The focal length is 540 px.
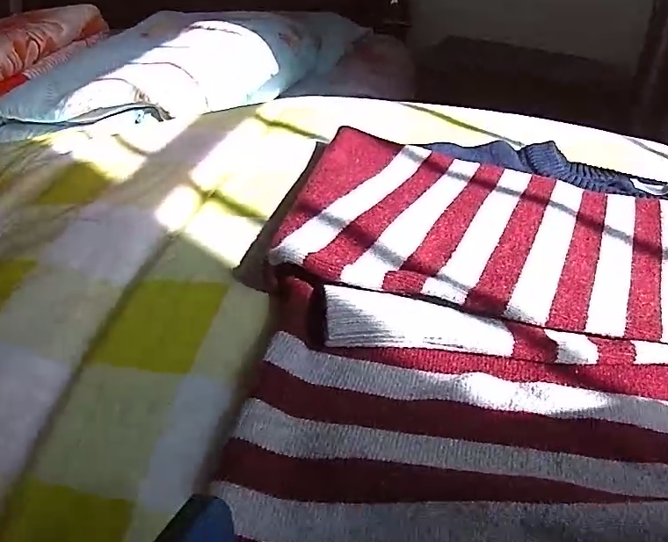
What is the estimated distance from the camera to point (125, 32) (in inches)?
42.77

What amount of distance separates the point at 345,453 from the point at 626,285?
0.447 ft

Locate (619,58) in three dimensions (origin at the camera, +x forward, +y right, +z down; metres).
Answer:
(1.421, 0.833, -0.688)

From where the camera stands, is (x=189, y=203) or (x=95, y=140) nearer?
(x=189, y=203)

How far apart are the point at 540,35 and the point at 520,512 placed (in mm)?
1656

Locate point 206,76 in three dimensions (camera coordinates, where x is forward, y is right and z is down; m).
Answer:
(0.794, -0.207, -0.300)

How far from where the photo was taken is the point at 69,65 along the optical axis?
914 millimetres

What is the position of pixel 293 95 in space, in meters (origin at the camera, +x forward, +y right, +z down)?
(1.028, -0.090, -0.342)

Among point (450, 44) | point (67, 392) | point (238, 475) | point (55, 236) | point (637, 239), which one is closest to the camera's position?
point (238, 475)

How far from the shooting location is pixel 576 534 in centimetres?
12.1

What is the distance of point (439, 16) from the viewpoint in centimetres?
153.4

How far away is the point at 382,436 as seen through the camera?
158 millimetres

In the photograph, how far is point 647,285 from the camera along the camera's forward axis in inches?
7.90

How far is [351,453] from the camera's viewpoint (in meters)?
0.153

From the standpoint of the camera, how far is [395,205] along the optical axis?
0.250 meters

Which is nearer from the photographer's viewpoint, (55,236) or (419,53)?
(55,236)

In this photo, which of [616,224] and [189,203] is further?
[189,203]

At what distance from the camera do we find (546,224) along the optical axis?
23.9 centimetres

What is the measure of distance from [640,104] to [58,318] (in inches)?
62.42

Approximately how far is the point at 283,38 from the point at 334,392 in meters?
0.976

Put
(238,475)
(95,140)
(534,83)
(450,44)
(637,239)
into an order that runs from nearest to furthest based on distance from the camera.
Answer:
(238,475)
(637,239)
(95,140)
(534,83)
(450,44)

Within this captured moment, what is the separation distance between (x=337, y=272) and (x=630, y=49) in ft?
5.349

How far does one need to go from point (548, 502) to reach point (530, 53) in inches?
62.95
